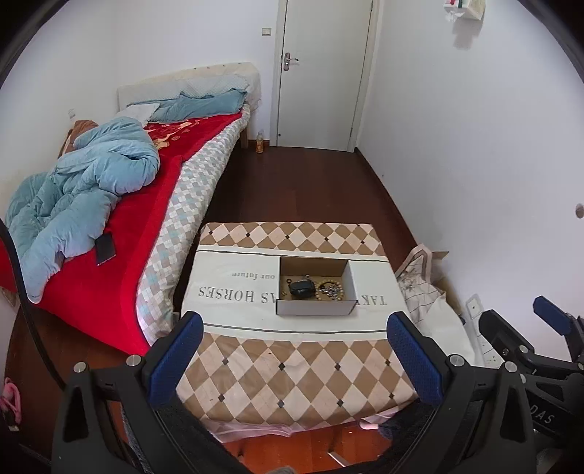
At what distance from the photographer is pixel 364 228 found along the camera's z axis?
74.5 cm

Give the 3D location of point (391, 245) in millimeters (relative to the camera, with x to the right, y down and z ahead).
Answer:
(632, -12, 1359)

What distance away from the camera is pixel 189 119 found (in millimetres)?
1483

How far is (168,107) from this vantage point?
1524 millimetres

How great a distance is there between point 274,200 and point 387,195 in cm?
89.1

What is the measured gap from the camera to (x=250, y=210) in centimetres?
146.6

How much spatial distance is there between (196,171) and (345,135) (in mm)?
1844

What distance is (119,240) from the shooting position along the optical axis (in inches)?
21.01

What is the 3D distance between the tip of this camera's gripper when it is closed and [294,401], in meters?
0.362

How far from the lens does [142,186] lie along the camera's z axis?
2.363 feet

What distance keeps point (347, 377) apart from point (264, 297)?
0.894 feet

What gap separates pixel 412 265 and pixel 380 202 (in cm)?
94.6

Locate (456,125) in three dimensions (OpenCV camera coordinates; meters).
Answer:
(0.839, -0.629, 0.797)

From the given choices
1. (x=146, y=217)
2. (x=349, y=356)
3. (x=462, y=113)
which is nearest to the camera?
(x=349, y=356)

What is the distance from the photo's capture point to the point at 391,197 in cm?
159.4

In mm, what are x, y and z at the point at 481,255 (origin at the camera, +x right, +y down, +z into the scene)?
(819, 36, 724)

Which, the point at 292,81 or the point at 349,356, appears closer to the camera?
the point at 349,356

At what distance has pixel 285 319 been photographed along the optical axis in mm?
498

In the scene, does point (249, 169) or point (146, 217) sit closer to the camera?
point (146, 217)

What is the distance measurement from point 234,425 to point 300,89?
2394 mm

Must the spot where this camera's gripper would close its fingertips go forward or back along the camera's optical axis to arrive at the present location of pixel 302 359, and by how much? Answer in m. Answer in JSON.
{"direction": "forward", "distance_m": 0.304}

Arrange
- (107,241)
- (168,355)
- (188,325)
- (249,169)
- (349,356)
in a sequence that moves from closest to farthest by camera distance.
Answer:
1. (168,355)
2. (188,325)
3. (349,356)
4. (107,241)
5. (249,169)

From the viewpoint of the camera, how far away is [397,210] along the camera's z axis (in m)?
1.490

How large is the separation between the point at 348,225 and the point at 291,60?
1862 millimetres

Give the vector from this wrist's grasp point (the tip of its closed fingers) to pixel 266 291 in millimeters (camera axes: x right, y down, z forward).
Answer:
(-67, 74, 416)

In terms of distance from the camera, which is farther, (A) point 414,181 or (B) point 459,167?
(A) point 414,181

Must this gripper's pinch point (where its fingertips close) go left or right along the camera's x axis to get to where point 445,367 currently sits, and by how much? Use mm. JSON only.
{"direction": "right", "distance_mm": 58}
